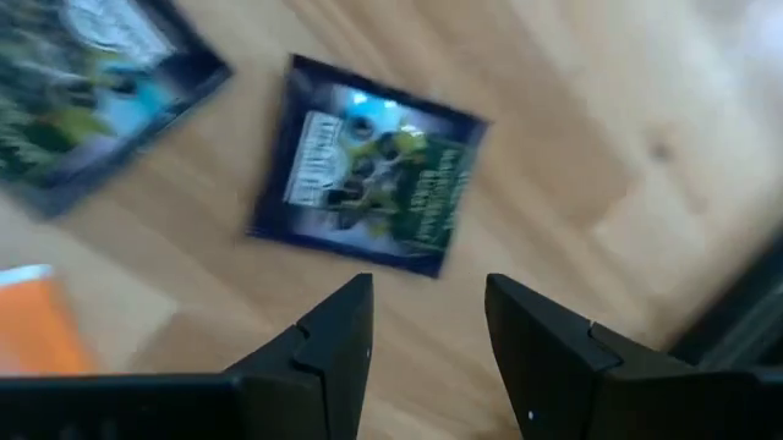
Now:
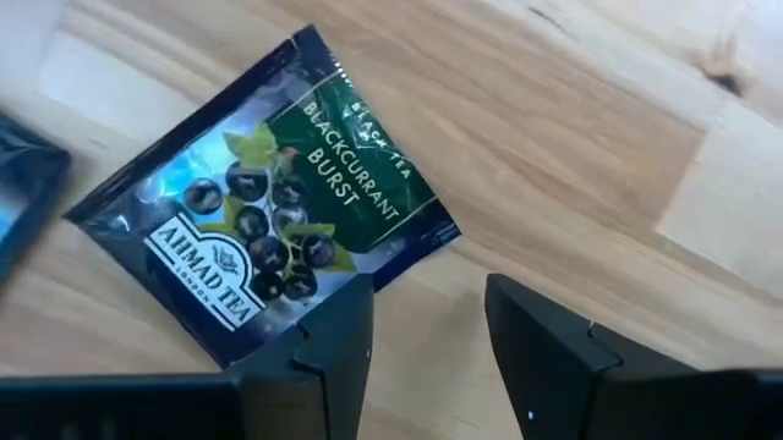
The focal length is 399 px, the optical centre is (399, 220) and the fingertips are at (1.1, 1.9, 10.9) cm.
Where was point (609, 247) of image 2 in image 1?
[566, 236]
